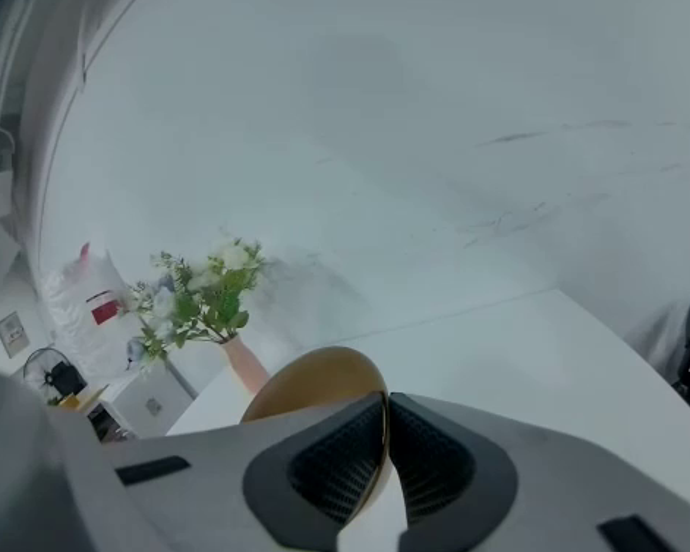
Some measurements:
distance from camera to point column 431, row 296 in m? Number only.
0.416

What depth does the camera see point column 492, row 220 at in m? Number only.
0.333

Camera distance of point column 356, row 293 in m? Number only.
0.459

Which object has the greater depth, point column 223, row 299 or point column 283, row 297?
point column 283, row 297

Give me the range from the camera to point column 287, row 189. Give it in m. Number only.
0.420

Give me the range from the camera to point column 224, row 226. Give it in m. Number only.
0.488

What is the direct line distance between point column 287, row 189 and point column 356, row 293 in m? Number only.
0.248

